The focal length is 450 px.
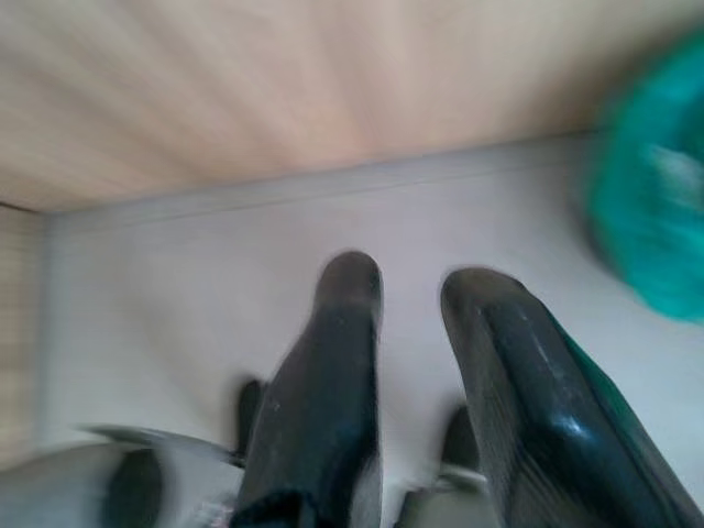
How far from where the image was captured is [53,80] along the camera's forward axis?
0.401 m

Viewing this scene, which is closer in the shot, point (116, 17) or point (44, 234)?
point (116, 17)

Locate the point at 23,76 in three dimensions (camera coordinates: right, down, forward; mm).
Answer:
(-290, -157, 390)

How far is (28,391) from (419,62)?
0.862 m

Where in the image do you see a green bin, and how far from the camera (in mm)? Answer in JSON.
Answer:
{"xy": [656, 220], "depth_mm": 366}

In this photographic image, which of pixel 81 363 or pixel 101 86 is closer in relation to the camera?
pixel 101 86

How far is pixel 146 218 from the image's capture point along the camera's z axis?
81.3 cm

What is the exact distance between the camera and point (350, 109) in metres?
0.496

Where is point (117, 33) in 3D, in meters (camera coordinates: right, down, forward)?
(-0.185, -0.173, 0.347)

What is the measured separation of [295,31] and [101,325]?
26.75 inches

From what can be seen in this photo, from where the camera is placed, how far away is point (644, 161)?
38.2cm

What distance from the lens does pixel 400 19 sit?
0.358m

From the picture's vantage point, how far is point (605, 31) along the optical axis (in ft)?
1.305

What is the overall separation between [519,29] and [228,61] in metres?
0.256

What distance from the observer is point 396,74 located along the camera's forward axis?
1.427 ft

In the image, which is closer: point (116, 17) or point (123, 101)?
point (116, 17)

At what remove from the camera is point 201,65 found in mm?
395

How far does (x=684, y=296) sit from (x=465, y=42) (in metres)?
0.299
